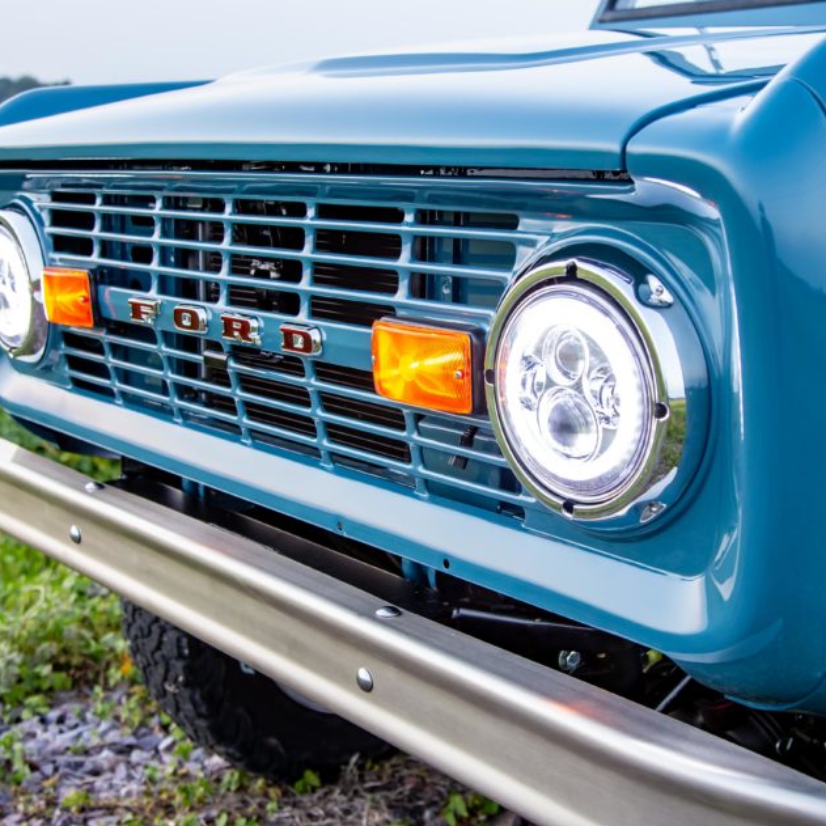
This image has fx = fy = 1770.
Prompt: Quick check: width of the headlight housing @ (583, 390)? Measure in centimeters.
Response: about 21.1 centimeters

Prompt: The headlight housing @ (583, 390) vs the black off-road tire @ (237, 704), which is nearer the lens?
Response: the headlight housing

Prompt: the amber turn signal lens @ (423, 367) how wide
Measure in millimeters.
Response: about 102 millimeters

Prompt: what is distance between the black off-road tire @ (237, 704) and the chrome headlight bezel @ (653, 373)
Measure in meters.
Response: about 1.205 meters

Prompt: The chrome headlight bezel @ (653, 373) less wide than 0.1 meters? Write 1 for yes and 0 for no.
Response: 0

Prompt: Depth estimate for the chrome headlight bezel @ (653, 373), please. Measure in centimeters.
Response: about 140.4 centimeters

